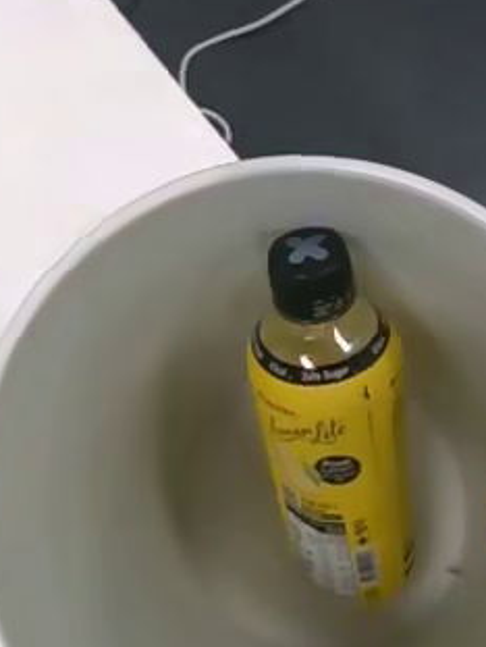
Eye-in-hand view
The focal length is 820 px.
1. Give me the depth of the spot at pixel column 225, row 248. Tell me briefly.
31.6 cm, roughly.
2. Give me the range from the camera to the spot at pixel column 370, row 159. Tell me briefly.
Close to 129.4 cm.
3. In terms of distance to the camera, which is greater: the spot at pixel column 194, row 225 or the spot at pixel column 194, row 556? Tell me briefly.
The spot at pixel column 194, row 556.
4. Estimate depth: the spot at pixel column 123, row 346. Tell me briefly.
32.9 cm from the camera.
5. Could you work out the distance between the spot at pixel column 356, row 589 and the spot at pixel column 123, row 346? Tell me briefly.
That's roughly 16.0 cm.
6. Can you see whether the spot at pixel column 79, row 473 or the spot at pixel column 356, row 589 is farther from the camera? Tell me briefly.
The more distant is the spot at pixel column 356, row 589.
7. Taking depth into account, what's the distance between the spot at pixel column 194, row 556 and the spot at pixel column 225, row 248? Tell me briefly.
~18.5 cm
